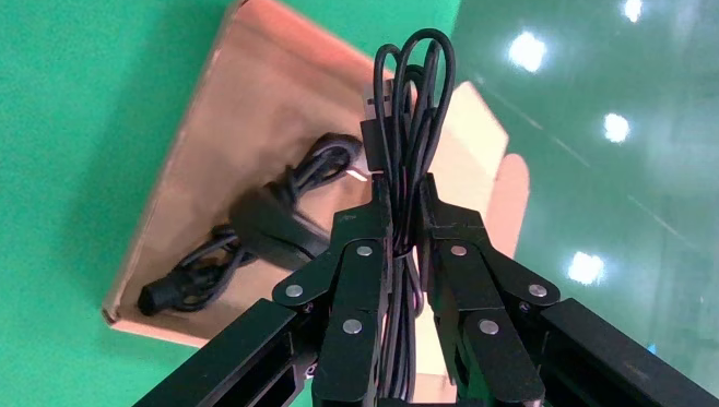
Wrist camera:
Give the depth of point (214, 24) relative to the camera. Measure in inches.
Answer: 14
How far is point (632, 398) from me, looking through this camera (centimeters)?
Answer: 8
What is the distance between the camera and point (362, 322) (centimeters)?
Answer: 9
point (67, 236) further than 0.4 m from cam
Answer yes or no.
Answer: No
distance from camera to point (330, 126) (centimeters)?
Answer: 40
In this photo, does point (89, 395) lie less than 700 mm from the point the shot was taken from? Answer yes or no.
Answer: Yes
